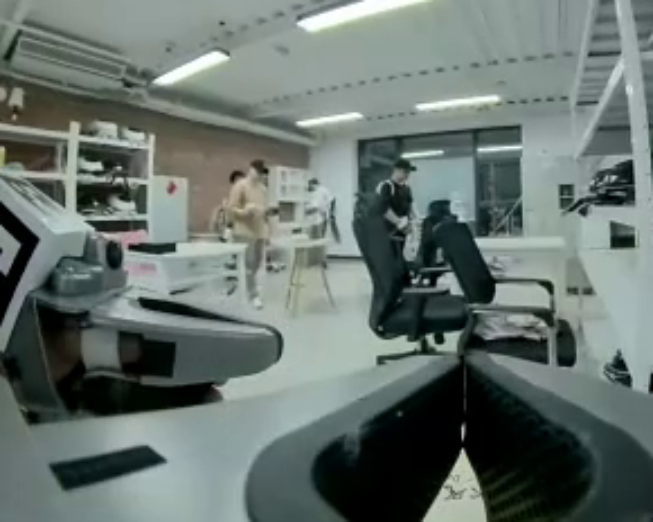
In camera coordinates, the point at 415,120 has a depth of 4.8 m.
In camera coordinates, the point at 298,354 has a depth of 2.8 m.
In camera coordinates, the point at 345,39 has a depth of 3.3 m.
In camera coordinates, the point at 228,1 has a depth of 2.7 m.
